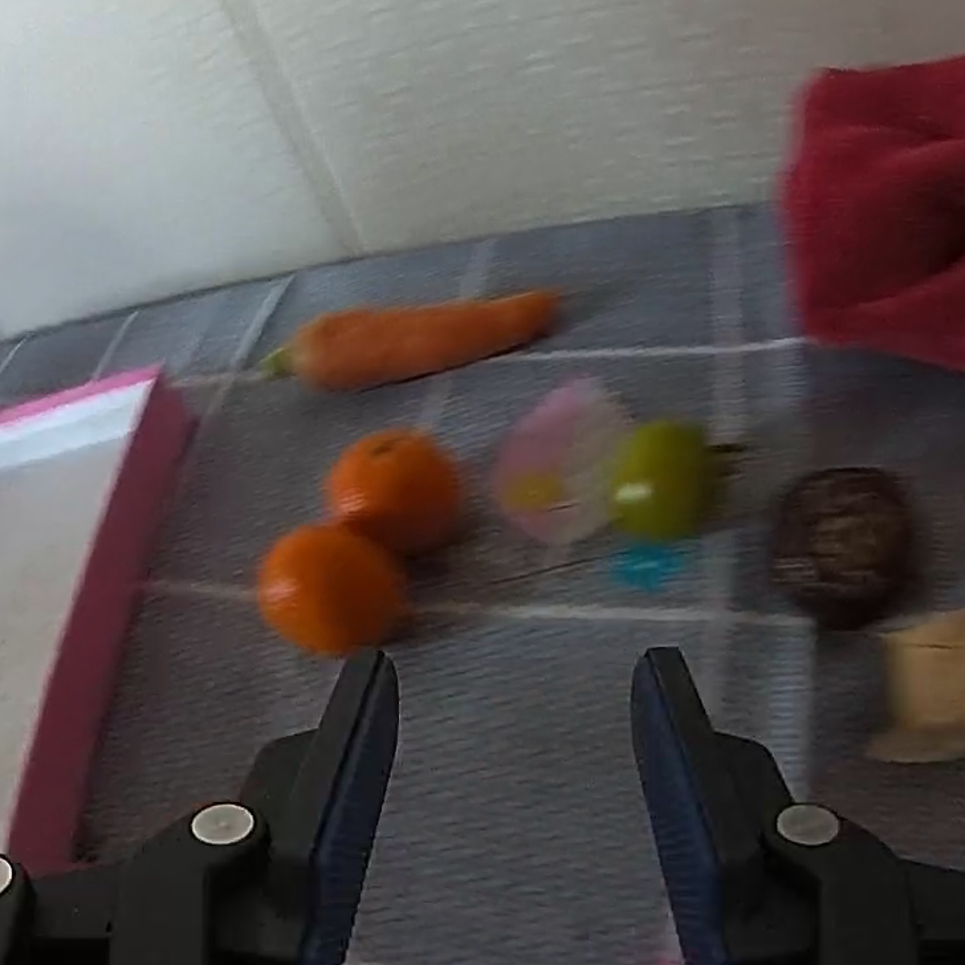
For the part of the red towel at (931, 194) to be kept by the crop, which half of the frame should be trimmed off, left or right?
Left.

Were the photo printed and hung upside down on a wall, which of the dark round fruit at (843, 529) or the carrot would be seen nearer the ceiling?
The dark round fruit.

Would a depth camera at this viewpoint give the dark round fruit at (843, 529) a lesser depth reading than the carrot?
Yes.

If the green fruit at (666, 475) drifted to the right in the image and the carrot didn't move, would the two get closer horizontally?
No.

Which side edge of the image is the red towel at (931, 194) not close to, left or right?
Left.

In a swap of the dark round fruit at (843, 529) and the green fruit at (666, 475), is the dark round fruit at (843, 529)'s trip across the image toward the right or left?
Left.

